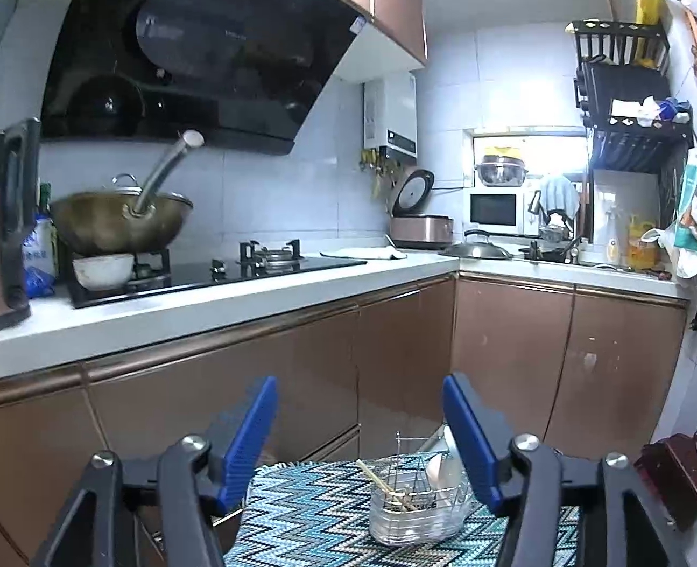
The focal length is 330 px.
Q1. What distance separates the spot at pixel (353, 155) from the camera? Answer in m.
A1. 1.508 m

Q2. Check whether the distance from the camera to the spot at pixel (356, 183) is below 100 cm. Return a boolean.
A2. false

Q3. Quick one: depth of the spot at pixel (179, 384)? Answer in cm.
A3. 41.4 cm

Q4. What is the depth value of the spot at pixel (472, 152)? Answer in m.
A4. 1.670 m

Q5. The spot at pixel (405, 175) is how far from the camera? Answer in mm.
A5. 1600 mm

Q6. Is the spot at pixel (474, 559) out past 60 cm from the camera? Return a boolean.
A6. false

